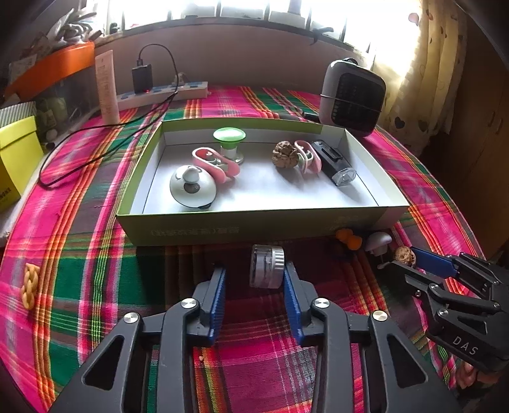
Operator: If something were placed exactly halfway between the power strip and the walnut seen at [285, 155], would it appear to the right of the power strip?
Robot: Yes
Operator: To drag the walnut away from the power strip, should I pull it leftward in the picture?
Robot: No
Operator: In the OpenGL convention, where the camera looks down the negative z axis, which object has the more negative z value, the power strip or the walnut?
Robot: The power strip
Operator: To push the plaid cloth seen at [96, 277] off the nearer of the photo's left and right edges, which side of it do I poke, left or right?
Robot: Right
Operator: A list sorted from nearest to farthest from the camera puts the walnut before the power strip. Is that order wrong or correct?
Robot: Correct
